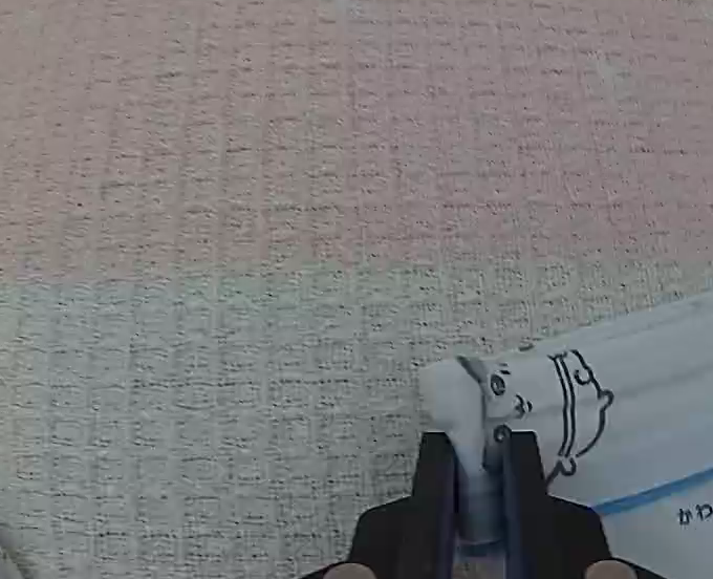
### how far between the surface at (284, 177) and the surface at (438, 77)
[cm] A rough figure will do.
I'd say 5 centimeters.

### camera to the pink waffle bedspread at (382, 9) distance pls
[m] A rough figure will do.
That's 0.16 meters.

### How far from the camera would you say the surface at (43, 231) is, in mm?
Its depth is about 136 millimeters.

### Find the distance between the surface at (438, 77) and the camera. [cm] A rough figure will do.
About 15 centimeters from the camera.

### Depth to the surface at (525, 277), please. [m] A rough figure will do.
The surface at (525, 277) sits about 0.13 meters away.

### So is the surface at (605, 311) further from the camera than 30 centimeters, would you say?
No

